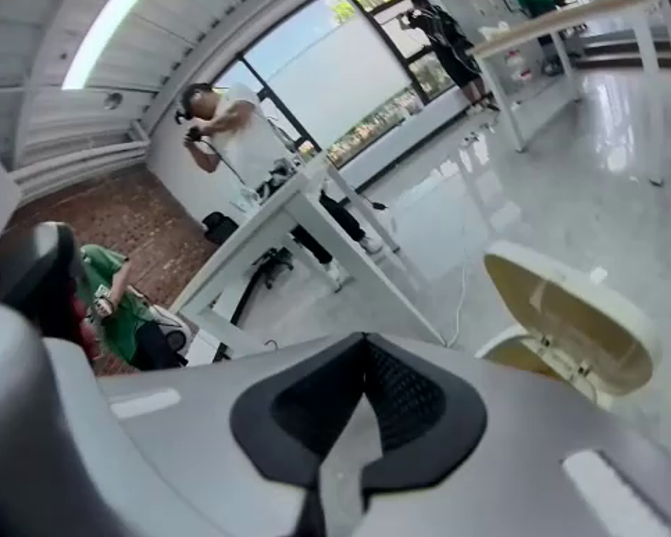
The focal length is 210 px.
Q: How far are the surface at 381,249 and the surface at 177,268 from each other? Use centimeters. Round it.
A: 238 centimeters
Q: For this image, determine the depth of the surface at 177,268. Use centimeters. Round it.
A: 229 centimeters
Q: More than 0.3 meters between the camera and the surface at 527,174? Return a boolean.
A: True
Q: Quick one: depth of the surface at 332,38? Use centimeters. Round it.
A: 173 centimeters
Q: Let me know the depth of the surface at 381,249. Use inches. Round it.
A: 56 inches
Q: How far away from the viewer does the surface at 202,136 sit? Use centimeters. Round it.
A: 104 centimeters
